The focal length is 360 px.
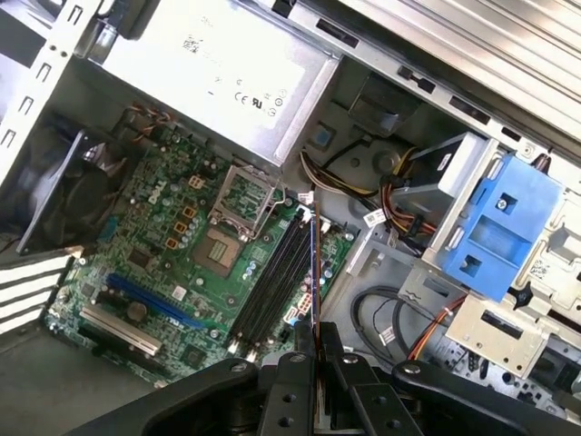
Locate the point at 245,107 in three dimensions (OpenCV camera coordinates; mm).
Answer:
(-29, -72, 224)

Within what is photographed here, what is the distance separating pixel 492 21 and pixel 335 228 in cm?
27.7

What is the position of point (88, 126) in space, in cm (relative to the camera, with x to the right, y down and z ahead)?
(-14.5, -6.8, 25.4)

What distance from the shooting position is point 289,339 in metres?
0.374

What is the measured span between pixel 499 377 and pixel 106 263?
0.388 metres

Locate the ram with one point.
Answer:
[315,262]

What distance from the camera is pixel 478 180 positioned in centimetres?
22.0

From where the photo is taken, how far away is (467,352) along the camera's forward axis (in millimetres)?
358

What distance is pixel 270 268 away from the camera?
14.41 inches

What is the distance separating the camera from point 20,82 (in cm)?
36.6

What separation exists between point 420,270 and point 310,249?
10.7 centimetres

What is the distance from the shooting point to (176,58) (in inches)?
8.75

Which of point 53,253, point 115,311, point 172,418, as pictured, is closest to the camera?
point 172,418

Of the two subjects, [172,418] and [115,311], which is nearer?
[172,418]

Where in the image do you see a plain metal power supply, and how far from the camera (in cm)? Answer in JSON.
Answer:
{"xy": [218, 74], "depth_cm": 22.3}

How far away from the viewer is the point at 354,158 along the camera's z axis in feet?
1.244

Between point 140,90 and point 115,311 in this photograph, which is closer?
point 140,90

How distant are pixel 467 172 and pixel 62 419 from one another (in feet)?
1.181

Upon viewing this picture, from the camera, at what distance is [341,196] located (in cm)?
37.9
